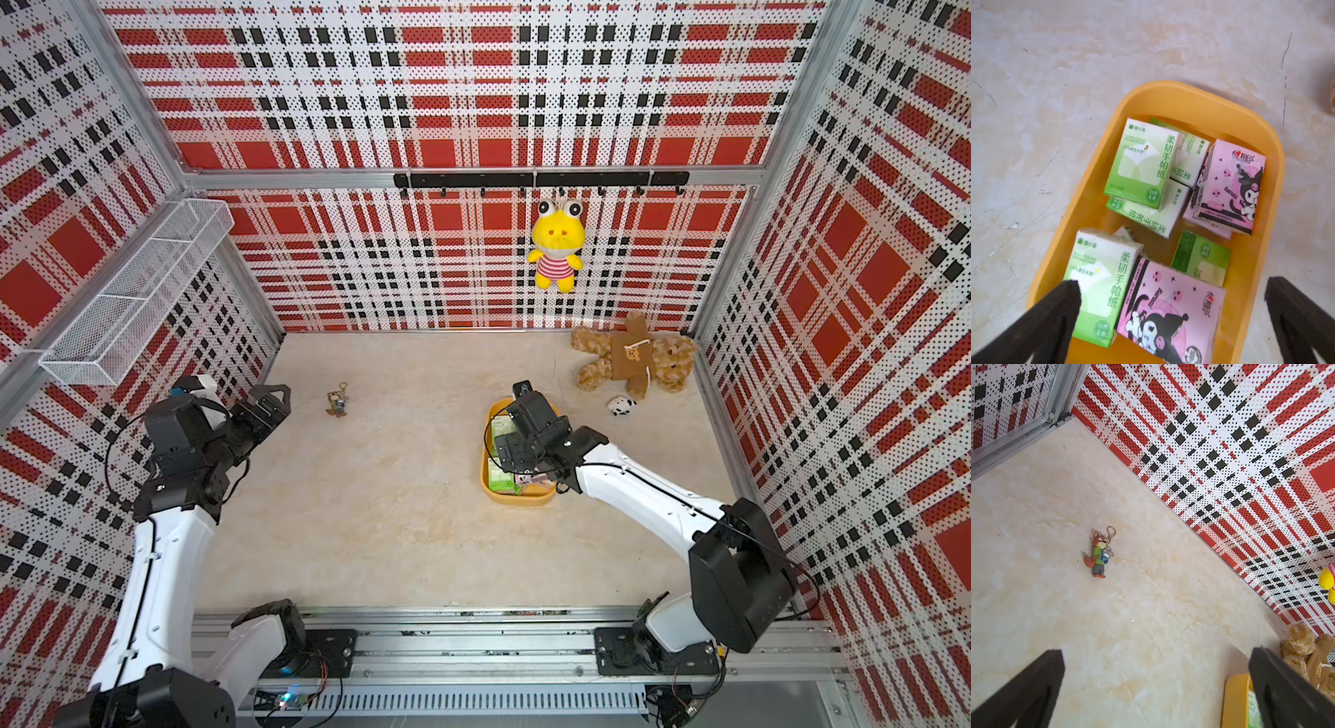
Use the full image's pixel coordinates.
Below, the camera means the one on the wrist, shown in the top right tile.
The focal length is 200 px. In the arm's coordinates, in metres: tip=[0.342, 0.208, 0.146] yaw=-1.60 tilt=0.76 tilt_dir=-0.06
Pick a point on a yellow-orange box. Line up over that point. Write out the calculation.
Yellow-orange box: at (1269, 205)
Going straight down, the gripper lands at: (1167, 276)
Offset right in the image ≈ 0.090 m
Offset up in the image ≈ 0.056 m
Image right, in the arm's axes = (cos(yaw), sin(yaw)) = (cos(-1.60), sin(-1.60)) = (-0.029, -1.000)
Image up, in the arm's axes = (-sin(yaw), cos(yaw)) = (1.000, -0.029)
Move = offset right × image right + offset up × image up = 0.090 × (-0.029, -1.000) + 0.056 × (1.000, -0.029) = (0.053, -0.092) m
Target = tip + move = (0.342, 0.208) + (0.053, -0.092) = (0.395, 0.116) m
Distance to move = √(0.053² + (-0.092)²) = 0.106 m
Lined up already (within 0.02 m)? 0.106 ≥ 0.02, so no
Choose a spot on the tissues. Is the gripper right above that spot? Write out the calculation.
Tissues: at (1139, 163)
Going straight down, the gripper lands at: (1167, 276)
Offset right in the image ≈ -0.028 m
Offset up in the image ≈ 0.090 m
Image right, in the arm's axes = (cos(yaw), sin(yaw)) = (cos(-1.60), sin(-1.60)) = (-0.029, -1.000)
Image up, in the arm's axes = (-sin(yaw), cos(yaw)) = (1.000, -0.029)
Move = offset right × image right + offset up × image up = -0.028 × (-0.029, -1.000) + 0.090 × (1.000, -0.029) = (0.091, 0.025) m
Target = tip + move = (0.342, 0.208) + (0.091, 0.025) = (0.433, 0.233) m
Distance to move = √(0.091² + 0.025²) = 0.094 m
Lined up (within 0.02 m)? 0.094 ≥ 0.02, so no
